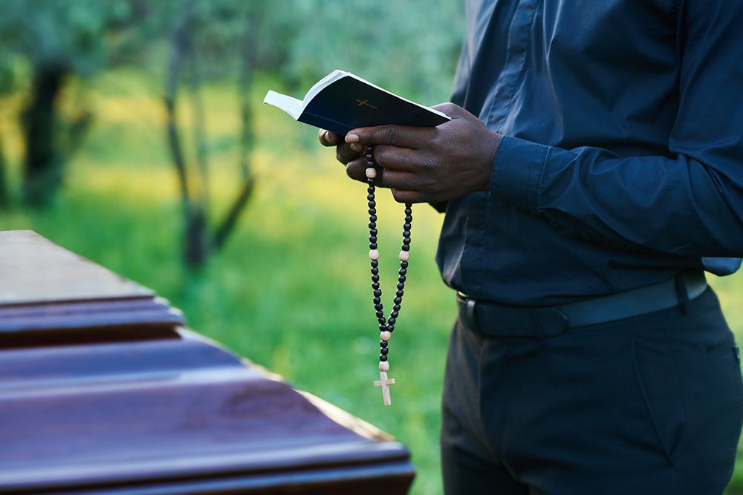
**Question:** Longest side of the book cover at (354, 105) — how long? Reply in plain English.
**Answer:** Physically, the book cover at (354, 105) is about 0.18 metres in length.

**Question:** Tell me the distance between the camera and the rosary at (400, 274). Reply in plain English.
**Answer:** From the viewpoint of this photo, the rosary at (400, 274) is 1.57 metres away.

